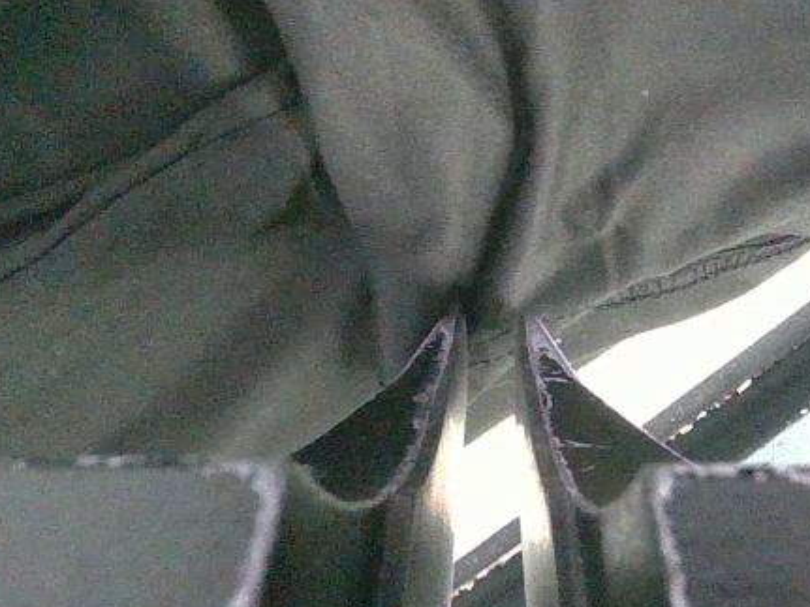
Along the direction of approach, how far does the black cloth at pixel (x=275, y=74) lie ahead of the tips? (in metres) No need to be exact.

0.02 m

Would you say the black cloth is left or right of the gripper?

Left

